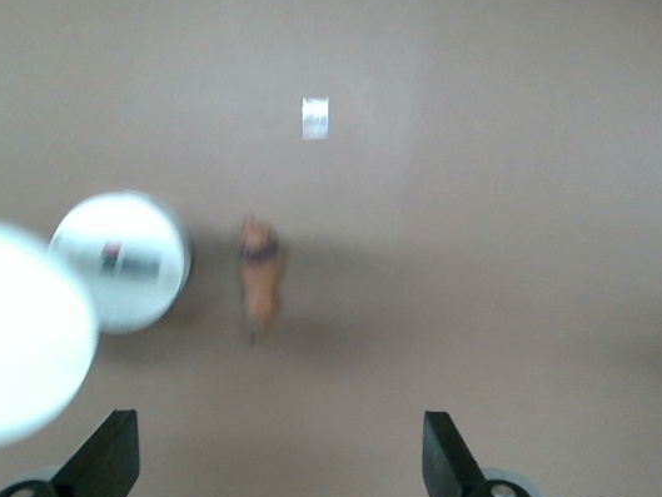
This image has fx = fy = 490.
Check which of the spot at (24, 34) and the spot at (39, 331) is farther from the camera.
The spot at (24, 34) lies farther out.
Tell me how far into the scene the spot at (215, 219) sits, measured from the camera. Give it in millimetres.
Estimated at 457 mm.
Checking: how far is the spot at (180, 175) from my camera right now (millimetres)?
447 mm.
